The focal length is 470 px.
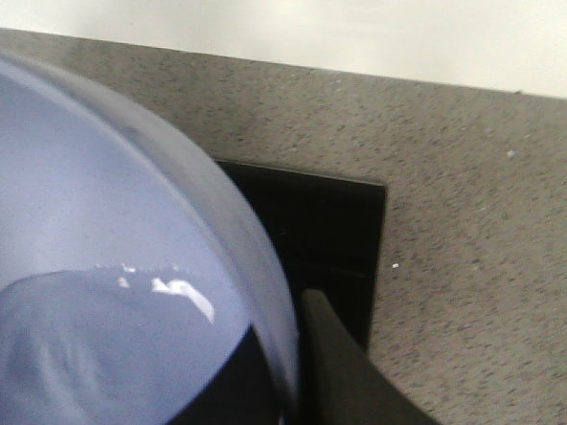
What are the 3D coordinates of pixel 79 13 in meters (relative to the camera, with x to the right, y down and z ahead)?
(-0.178, -0.174, 0.413)

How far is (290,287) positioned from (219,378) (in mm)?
268

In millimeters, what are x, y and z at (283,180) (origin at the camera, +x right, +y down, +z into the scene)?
(0, -26, 375)

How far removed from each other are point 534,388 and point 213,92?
337 millimetres

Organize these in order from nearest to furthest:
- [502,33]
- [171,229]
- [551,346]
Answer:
[171,229] → [551,346] → [502,33]

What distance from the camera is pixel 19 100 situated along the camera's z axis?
127 millimetres

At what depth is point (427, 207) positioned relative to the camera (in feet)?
1.204

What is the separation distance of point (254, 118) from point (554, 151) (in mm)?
249

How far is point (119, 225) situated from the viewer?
0.462 feet

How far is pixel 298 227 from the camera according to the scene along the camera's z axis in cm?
36.0

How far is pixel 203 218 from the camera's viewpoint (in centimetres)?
12.0

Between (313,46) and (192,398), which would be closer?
(192,398)

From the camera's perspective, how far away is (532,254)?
13.79 inches

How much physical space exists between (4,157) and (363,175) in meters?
0.280

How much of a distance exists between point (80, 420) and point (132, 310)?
3.7cm

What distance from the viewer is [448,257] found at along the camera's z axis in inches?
13.87

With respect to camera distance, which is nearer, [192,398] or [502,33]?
[192,398]

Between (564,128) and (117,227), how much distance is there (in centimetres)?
38.1

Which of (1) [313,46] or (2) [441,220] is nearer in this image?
(2) [441,220]

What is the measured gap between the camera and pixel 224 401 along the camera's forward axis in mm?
71

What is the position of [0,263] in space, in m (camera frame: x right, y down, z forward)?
(-0.089, 0.016, 0.152)

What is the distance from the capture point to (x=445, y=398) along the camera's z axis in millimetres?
317

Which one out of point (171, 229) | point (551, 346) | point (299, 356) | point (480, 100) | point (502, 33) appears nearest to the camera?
point (299, 356)
